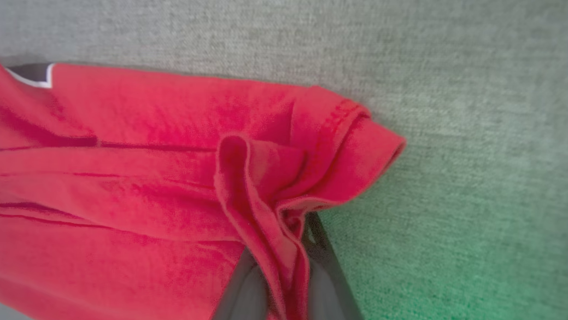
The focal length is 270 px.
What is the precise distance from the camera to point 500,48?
6.8 centimetres

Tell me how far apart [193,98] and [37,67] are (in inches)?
3.21

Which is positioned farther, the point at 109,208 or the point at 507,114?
the point at 109,208

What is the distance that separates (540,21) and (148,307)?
0.506ft

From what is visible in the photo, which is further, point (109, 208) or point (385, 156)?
point (109, 208)

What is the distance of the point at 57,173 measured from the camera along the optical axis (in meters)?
0.10

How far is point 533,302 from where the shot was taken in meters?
0.07

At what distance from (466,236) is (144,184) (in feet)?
0.33

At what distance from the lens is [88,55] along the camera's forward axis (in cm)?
11.1

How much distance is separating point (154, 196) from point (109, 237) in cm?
3.2

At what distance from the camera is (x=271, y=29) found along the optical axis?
0.09 metres

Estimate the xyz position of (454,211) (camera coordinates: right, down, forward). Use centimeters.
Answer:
(4.7, 1.4, 7.4)

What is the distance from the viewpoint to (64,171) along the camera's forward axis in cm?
10.1

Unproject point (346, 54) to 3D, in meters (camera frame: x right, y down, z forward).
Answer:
(0.018, -0.031, 0.080)

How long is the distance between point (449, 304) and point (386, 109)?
0.193 ft

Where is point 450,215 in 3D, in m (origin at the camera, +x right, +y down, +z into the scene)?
(0.046, 0.016, 0.074)

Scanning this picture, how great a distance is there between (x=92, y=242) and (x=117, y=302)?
2.6 cm

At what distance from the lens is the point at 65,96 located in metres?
0.10

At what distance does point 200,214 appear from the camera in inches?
3.58

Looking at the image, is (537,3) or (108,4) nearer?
(537,3)

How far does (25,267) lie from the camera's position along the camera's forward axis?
0.385 feet
